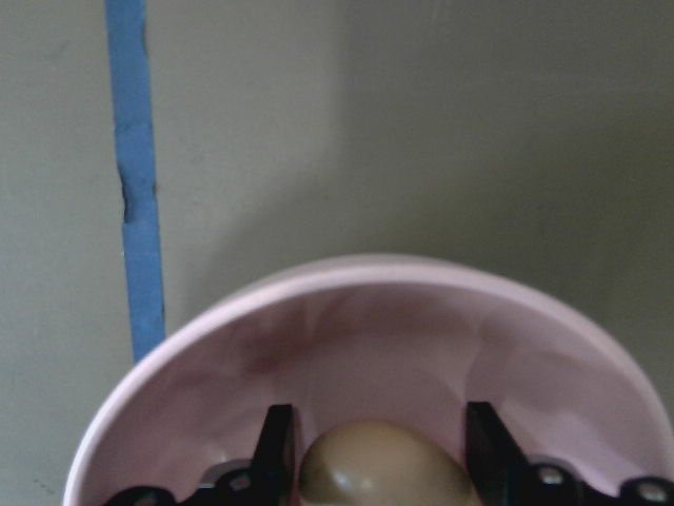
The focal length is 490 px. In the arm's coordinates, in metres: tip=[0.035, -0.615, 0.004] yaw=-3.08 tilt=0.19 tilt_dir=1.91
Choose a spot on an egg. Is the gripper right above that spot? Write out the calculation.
Egg: pixel (371, 463)
Where the gripper would land: (377, 429)
Gap right in the picture ≈ -0.005 m
Gap up in the picture ≈ 0.007 m, ignoring height (the point only appears below the landing spot because of the viewpoint)
Picture right, in the arm's axes = (cos(yaw), sin(yaw)) = (cos(-3.08), sin(-3.08)) = (-0.998, -0.062)
Picture up, in the arm's axes = (-sin(yaw), cos(yaw)) = (0.062, -0.998)
Move = gap right · picture right + gap up · picture up = -0.005 · (-0.998, -0.062) + 0.007 · (0.062, -0.998) = (0.005, -0.007) m
Target = tip + move = (0.035, -0.615) + (0.005, -0.007) = (0.040, -0.622) m
Distance to move = √(0.005² + (-0.007)²) = 0.009 m
Lined up (within 0.02 m)? 0.009 < 0.02, so yes
